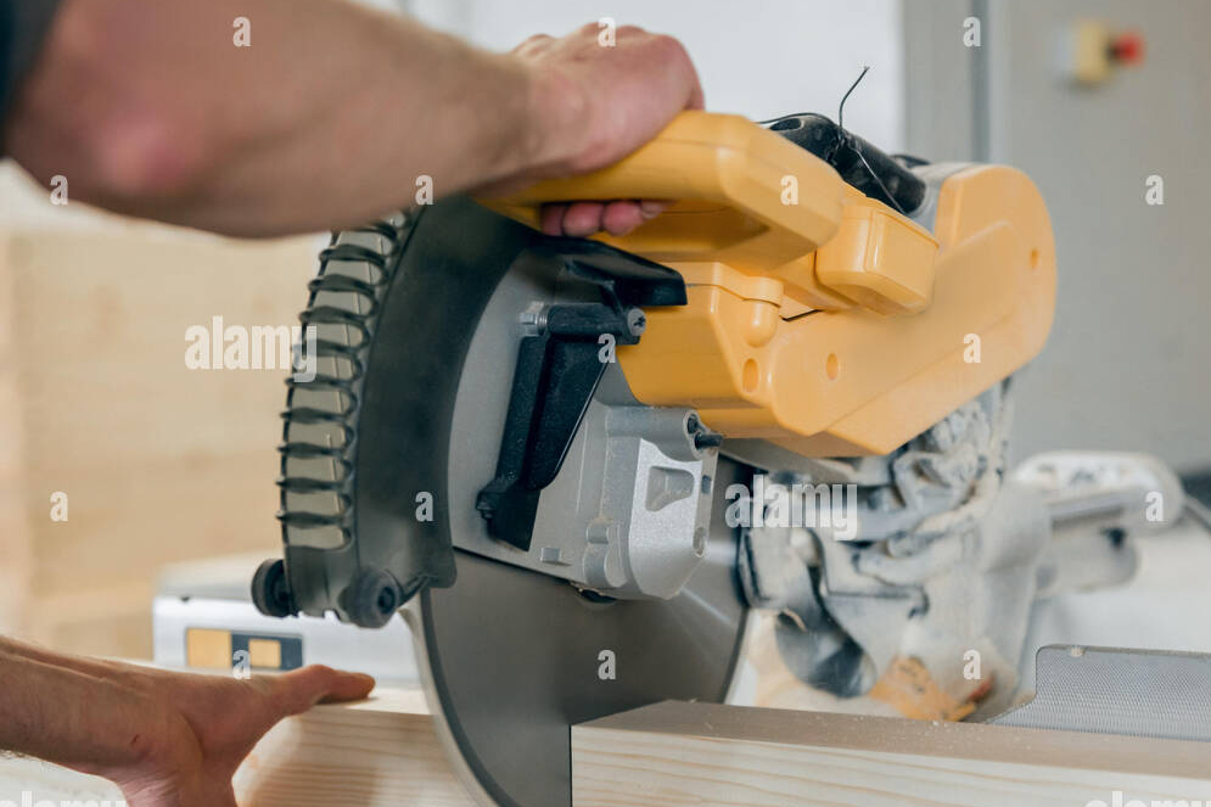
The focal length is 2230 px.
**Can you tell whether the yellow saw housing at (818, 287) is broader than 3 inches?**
Yep.

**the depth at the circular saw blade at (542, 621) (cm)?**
It's about 95.3 centimeters away.

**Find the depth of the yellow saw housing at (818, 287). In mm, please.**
Its depth is about 900 millimeters.

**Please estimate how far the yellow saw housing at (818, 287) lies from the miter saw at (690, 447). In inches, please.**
It's about 3.3 inches.

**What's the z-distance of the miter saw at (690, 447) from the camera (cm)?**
It's 91.7 centimeters away.

